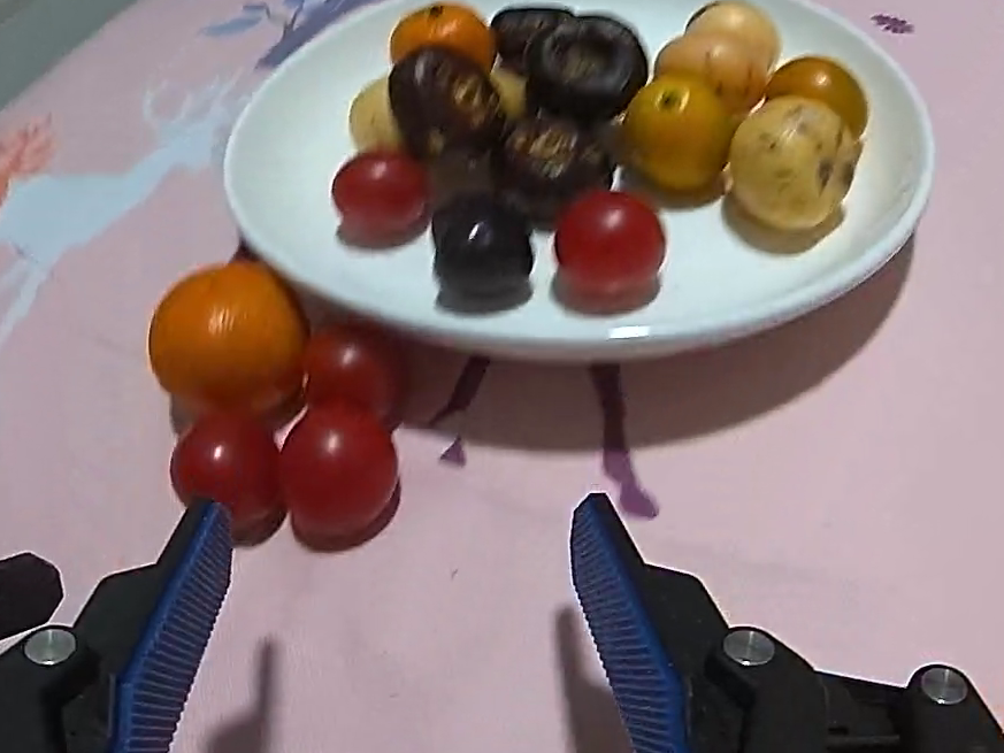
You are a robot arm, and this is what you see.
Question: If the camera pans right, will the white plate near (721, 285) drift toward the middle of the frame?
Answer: Yes

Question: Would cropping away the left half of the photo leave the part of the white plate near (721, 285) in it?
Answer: Yes

